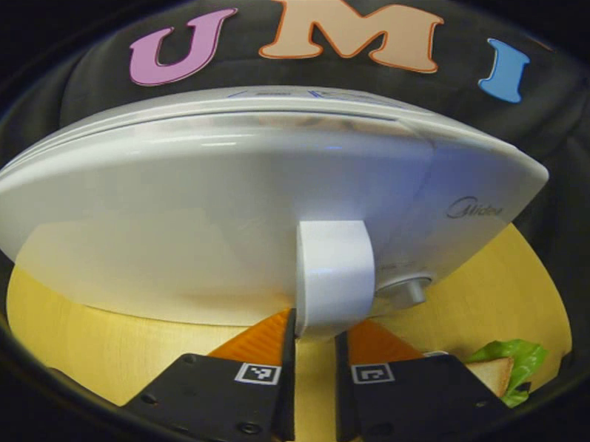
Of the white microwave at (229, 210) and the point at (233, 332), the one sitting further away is the point at (233, 332).
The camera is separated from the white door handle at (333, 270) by 71 mm.
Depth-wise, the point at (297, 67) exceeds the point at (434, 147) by 313 mm.
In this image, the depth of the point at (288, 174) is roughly 67 mm.
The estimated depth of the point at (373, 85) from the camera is 399 mm.
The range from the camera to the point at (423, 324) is 229 mm.
